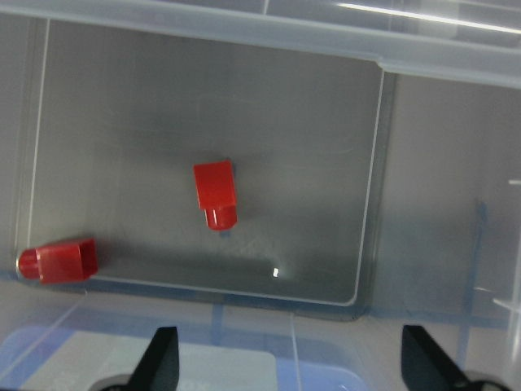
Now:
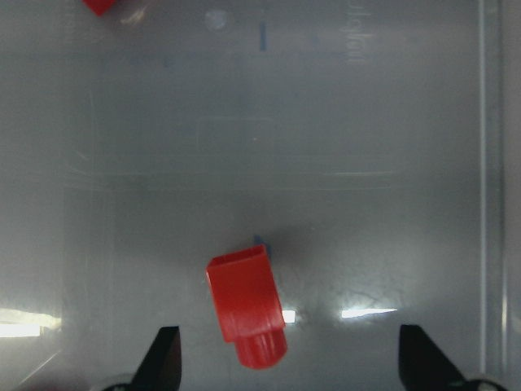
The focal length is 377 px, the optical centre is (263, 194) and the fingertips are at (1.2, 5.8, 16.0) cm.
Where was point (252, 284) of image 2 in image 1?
[219, 177]
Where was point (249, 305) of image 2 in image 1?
[217, 189]
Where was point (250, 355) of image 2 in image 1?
[214, 219]
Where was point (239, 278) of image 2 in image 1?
[212, 173]
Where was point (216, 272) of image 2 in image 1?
[199, 168]
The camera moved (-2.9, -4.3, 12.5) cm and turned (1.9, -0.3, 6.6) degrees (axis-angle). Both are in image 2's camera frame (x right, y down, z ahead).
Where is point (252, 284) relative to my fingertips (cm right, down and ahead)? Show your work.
In image 1: (219, 177)
Lens distortion: small
Corrected for the turn = (219, 177) rotated by (-1.9, 0.3, -6.6) degrees = (220, 195)
Disparity in y = 195 − 284 = -89 px
Pixels from centre = 195 − 194 = 1 px
Depth = (focal length × move down − pixels from centre × move ahead) ÷ disparity = (377 × (-4.3) − 1 × 12.5) ÷ (-89) = (-1621.1 − 12.5) ÷ (-89) = -1633.6 ÷ (-89) = 18.4 cm
Right of the camera = (x − centre x) × depth ÷ focal length = (252 − 263) × 18.4 ÷ 377 = -0.5 cm
Down from the camera = (y − centre y) × depth ÷ focal length = (284 − 194) × 18.4 ÷ 377 = 4.4 cm
Offset = (right, down, depth) − fingertips = (-0.5, 4.4, 18.4) − (1.2, 5.8, 16.0) = (-1.7, -1.4, 2.4) cm
Is that point where the fingertips would close? no
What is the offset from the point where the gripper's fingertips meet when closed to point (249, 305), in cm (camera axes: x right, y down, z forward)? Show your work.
In image 1: (217, 189)
Lens distortion: small
Corrected for the turn = (217, 189) rotated by (-1.9, 0.3, -6.6) degrees = (219, 207)
Disparity in y = 207 − 305 = -98 px
Pixels from centre = 207 − 194 = 13 px
Depth = (focal length × move down − pixels from centre × move ahead) ÷ disparity = (377 × (-4.3) − 13 × 12.5) ÷ (-98) = (-1621.1 − 162.5) ÷ (-98) = -1783.6 ÷ (-98) = 18.2 cm
Right of the camera = (x − centre x) × depth ÷ focal length = (249 − 263) × 18.2 ÷ 377 = -0.7 cm
Down from the camera = (y − centre y) × depth ÷ focal length = (305 − 194) × 18.2 ÷ 377 = 5.4 cm
Offset = (right, down, depth) − fingertips = (-0.7, 5.4, 18.2) − (1.2, 5.8, 16.0) = (-1.9, -0.4, 2.2) cm
Is that point where the fingertips would close? no
